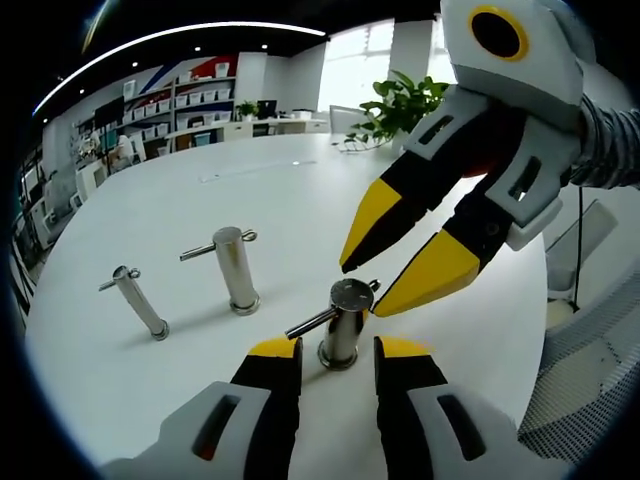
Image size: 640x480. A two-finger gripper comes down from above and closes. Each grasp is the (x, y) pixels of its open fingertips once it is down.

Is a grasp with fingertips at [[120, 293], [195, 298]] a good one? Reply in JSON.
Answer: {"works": false, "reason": "slips"}

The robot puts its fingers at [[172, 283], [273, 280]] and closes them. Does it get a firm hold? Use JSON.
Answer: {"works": true}

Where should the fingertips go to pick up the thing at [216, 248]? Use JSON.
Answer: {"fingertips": [[227, 308], [247, 243]]}

